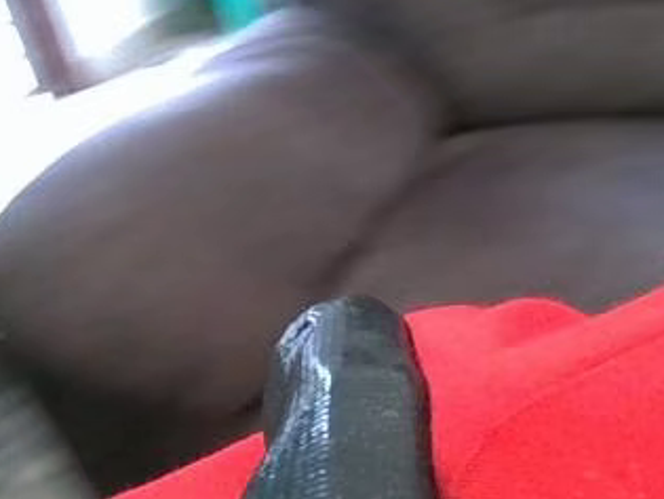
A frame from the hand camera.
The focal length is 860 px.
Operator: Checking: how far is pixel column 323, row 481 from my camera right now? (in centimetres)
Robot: 5.6 cm.
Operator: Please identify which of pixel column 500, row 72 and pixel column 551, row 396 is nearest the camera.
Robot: Pixel column 551, row 396.
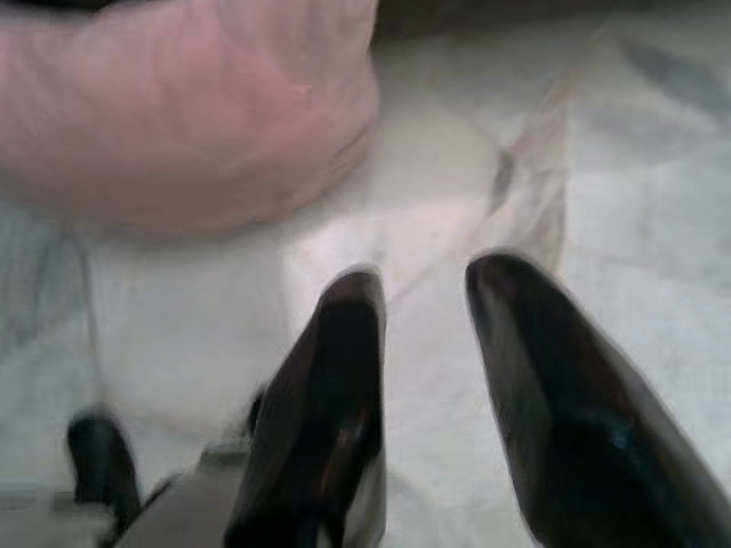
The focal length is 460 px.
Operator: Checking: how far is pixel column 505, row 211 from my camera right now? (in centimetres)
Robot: 65.4 cm.
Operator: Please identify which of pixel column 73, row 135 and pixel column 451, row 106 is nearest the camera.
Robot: Pixel column 73, row 135.
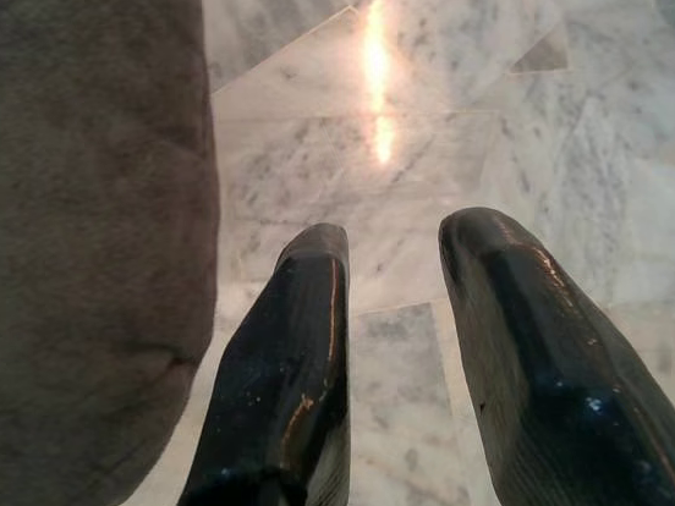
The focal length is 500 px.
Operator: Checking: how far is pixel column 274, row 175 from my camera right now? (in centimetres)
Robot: 71.0 cm.
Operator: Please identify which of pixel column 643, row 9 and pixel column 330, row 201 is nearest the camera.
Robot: Pixel column 330, row 201.
